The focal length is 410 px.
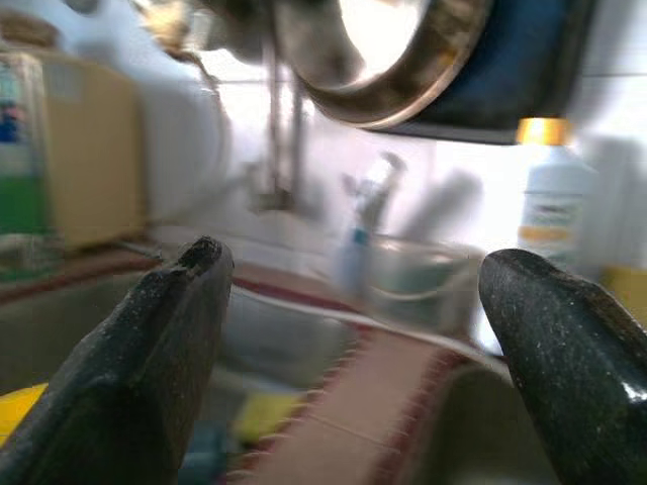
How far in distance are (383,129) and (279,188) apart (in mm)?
164

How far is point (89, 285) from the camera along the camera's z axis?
554 mm

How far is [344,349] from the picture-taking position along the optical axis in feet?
1.48

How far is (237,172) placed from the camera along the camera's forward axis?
24.54 inches

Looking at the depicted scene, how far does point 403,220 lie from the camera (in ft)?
1.70

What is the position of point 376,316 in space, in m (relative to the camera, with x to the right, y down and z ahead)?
(0.057, 0.088, 0.436)

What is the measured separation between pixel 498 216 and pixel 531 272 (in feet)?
1.10

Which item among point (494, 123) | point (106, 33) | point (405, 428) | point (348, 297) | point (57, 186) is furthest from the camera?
point (106, 33)

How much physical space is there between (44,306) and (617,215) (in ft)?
2.17

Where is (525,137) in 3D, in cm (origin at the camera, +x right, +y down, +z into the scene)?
(19.2, -9.2, 38.7)

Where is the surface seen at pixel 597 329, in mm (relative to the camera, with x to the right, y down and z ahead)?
(43, 15, 64)

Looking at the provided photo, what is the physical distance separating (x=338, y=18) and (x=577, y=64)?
0.24 meters

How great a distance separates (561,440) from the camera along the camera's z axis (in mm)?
70

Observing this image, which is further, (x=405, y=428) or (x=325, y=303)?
(x=325, y=303)

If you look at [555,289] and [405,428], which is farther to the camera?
[405,428]

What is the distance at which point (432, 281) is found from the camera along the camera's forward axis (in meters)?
0.40

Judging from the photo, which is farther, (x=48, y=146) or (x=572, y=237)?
(x=48, y=146)

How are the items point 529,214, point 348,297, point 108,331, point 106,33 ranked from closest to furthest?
point 108,331, point 529,214, point 348,297, point 106,33

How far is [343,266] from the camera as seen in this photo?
49.4 centimetres

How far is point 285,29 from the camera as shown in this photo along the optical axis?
49.3cm

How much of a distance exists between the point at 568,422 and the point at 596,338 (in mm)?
16

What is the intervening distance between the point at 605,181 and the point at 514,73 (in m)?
0.15

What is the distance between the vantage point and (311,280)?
0.57 metres
